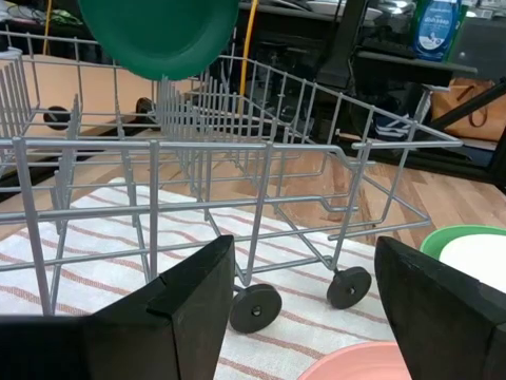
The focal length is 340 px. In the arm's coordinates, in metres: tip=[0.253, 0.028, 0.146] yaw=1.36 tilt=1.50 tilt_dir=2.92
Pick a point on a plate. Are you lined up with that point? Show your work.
Plate: at (158, 37)
Going straight down, the gripper lands: below the picture
Offset right in the picture ≈ -0.144 m
Offset up in the picture ≈ 0.339 m
Picture right, in the arm's axes = (cos(yaw), sin(yaw)) = (cos(1.36), sin(1.36)) = (0.209, 0.978)
Picture up, in the arm's axes = (-sin(yaw), cos(yaw)) = (-0.978, 0.209)
Move = offset right * picture right + offset up * picture up = -0.144 * (0.209, 0.978) + 0.339 * (-0.978, 0.209) = (-0.362, -0.070) m
Target = tip + move = (0.253, 0.028) + (-0.362, -0.070) = (-0.109, -0.042) m
Distance to move = sqrt((-0.362)^2 + (-0.070)^2) = 0.369 m
Lined up (within 0.02 m)? 0.369 >= 0.02, so no
